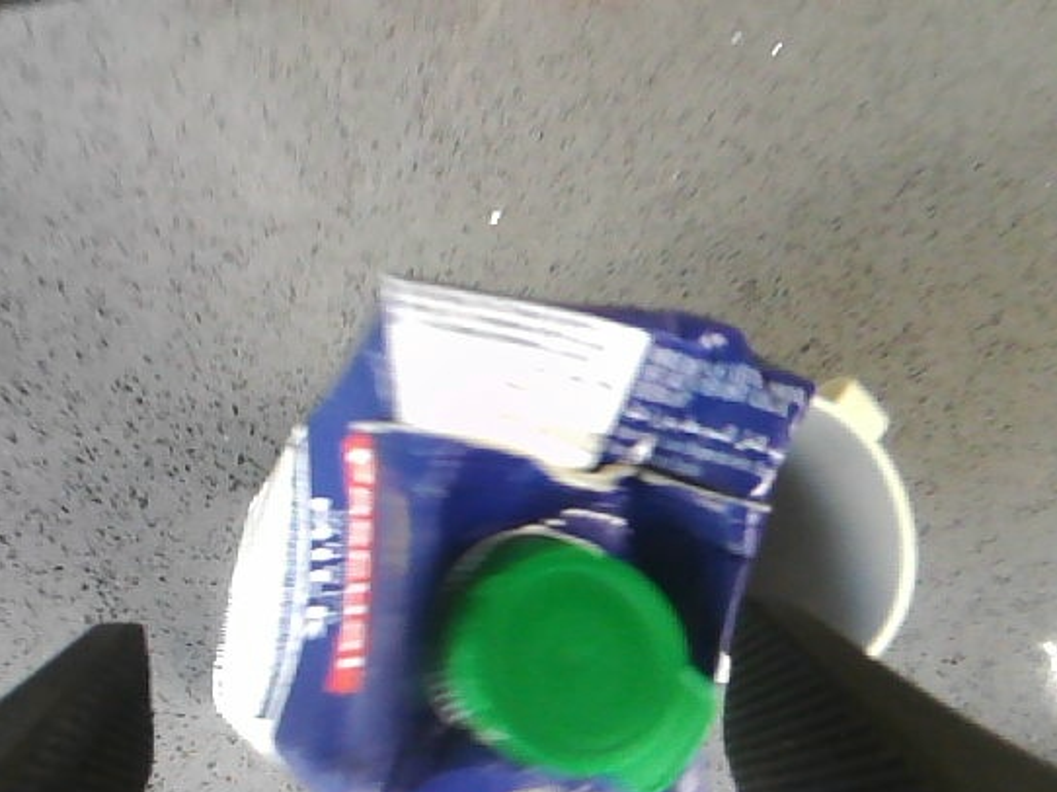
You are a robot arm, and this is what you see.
The camera's distance to the green cap located at (568, 672) comes out to 12.4 cm.
Width-wise, the green cap located at (568, 672) comes in at 3.8 cm.
